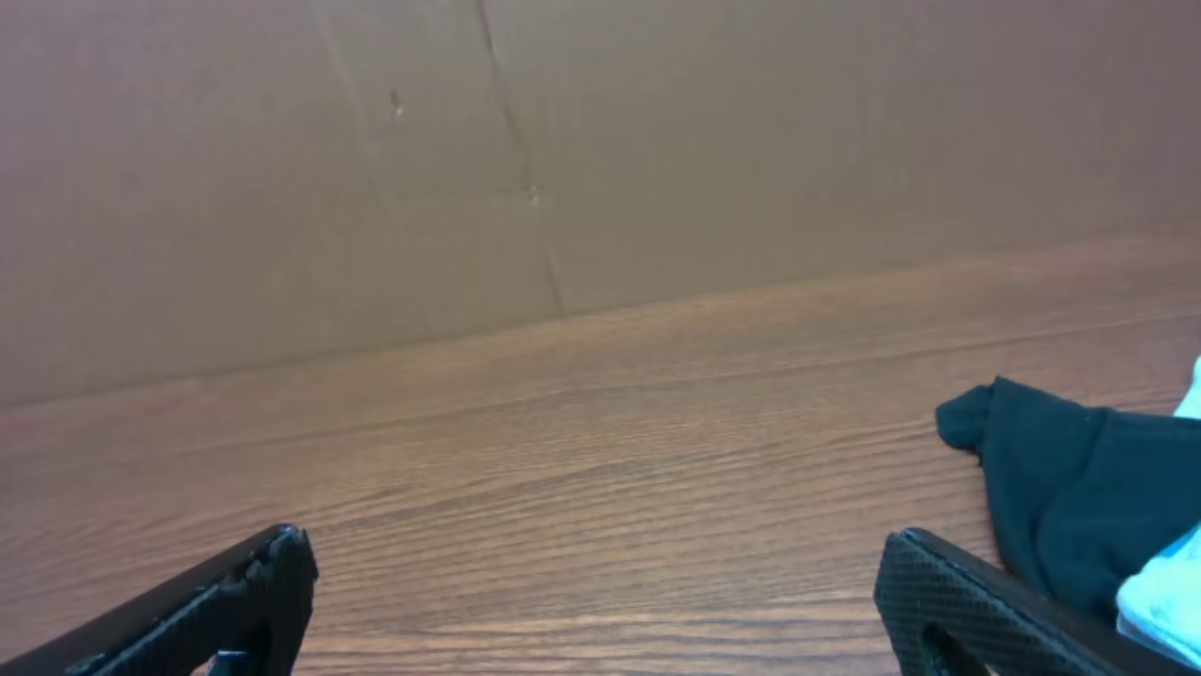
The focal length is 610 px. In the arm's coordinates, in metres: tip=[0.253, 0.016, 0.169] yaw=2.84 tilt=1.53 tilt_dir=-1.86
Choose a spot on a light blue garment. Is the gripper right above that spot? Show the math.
Light blue garment: at (1160, 592)
Where the gripper would land: below the picture
Offset right in the picture ≈ 0.176 m
Offset up in the picture ≈ 0.084 m
Picture right, in the arm's axes = (cos(yaw), sin(yaw)) = (cos(2.84), sin(2.84)) = (-0.955, 0.297)
Picture up, in the arm's axes = (-sin(yaw), cos(yaw)) = (-0.297, -0.955)
Move = offset right · picture right + offset up · picture up = 0.176 · (-0.955, 0.297) + 0.084 · (-0.297, -0.955) = (-0.193, -0.028) m
Goal = tip + move = (0.253, 0.016) + (-0.193, -0.028) = (0.060, -0.012) m
Length of the move = √((-0.193)² + (-0.028)²) = 0.195 m
Lined up (within 0.02 m)? 0.195 ≥ 0.02, so no
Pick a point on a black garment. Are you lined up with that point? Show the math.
Black garment: at (1091, 468)
Where the gripper would land: below the picture
Offset right in the picture ≈ 0.204 m
Offset up in the picture ≈ 0.157 m
Picture right, in the arm's axes = (cos(yaw), sin(yaw)) = (cos(2.84), sin(2.84)) = (-0.955, 0.297)
Picture up, in the arm's axes = (-sin(yaw), cos(yaw)) = (-0.297, -0.955)
Move = offset right · picture right + offset up · picture up = 0.204 · (-0.955, 0.297) + 0.157 · (-0.297, -0.955) = (-0.241, -0.089) m
Goal = tip + move = (0.253, 0.016) + (-0.241, -0.089) = (0.012, -0.073) m
Length of the move = √((-0.241)² + (-0.089)²) = 0.257 m
Lined up (within 0.02 m)? 0.257 ≥ 0.02, so no
